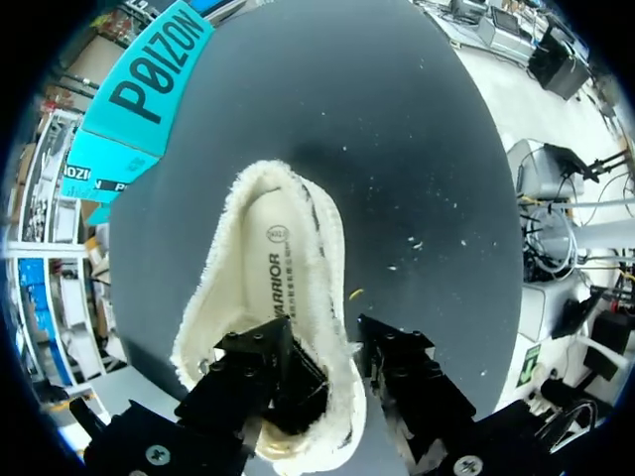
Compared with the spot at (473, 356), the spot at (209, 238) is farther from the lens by six centimetres.
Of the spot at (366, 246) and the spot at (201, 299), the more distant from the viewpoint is the spot at (366, 246).
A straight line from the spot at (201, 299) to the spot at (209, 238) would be eleven centimetres long.
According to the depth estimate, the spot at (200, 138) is twenty centimetres from the camera.
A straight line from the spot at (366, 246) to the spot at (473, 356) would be fourteen centimetres long.
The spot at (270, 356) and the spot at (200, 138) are twenty-five centimetres apart.
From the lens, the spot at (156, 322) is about twenty-two centimetres away.
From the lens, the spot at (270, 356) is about eight centimetres away.
